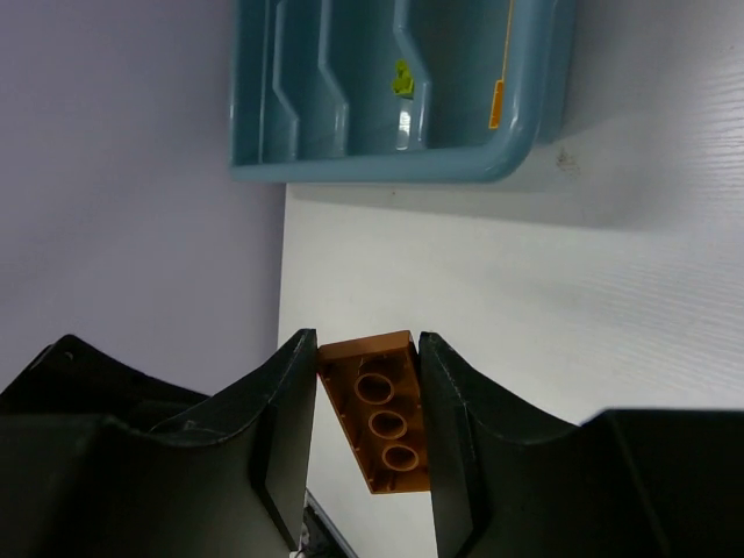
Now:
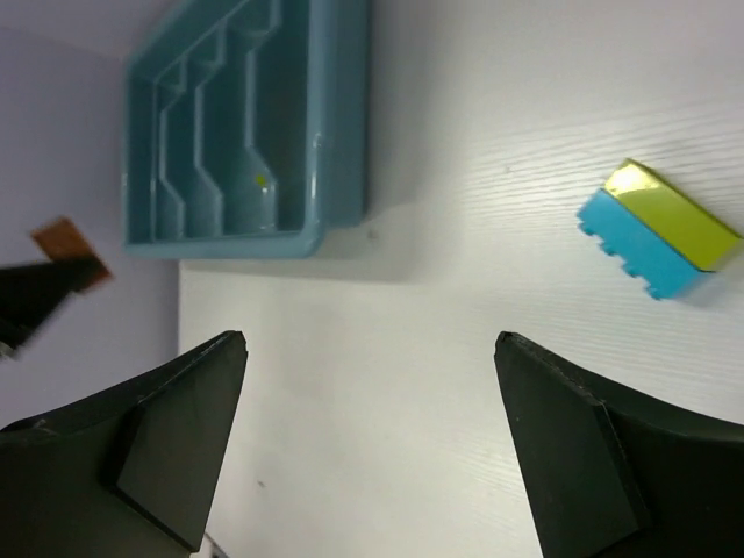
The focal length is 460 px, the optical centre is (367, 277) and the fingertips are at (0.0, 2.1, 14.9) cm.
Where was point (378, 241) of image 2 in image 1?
[574, 166]
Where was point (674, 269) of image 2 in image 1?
out of view
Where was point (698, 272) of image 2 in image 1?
out of view
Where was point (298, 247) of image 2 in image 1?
[481, 163]
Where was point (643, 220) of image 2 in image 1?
out of view
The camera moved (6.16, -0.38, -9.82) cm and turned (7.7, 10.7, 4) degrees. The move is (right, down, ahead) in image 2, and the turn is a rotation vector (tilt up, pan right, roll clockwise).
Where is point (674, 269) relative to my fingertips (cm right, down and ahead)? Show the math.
In image 1: out of view, so can't triangulate
Depth ≈ 21.2 cm
Right of the camera ≈ 14.4 cm
Down from the camera ≈ -0.4 cm
Offset = (right, down, depth) - fingertips = (14.4, -0.4, 21.2) - (0.0, 2.1, 14.9) = (14.4, -2.5, 6.3) cm
Between the fingers? no
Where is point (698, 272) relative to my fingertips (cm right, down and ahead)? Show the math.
In image 1: out of view, so can't triangulate
Depth ≈ 20.6 cm
Right of the camera ≈ 15.0 cm
Down from the camera ≈ -0.2 cm
Offset = (right, down, depth) - fingertips = (15.0, -0.2, 20.6) - (0.0, 2.1, 14.9) = (15.0, -2.3, 5.7) cm
Between the fingers? no
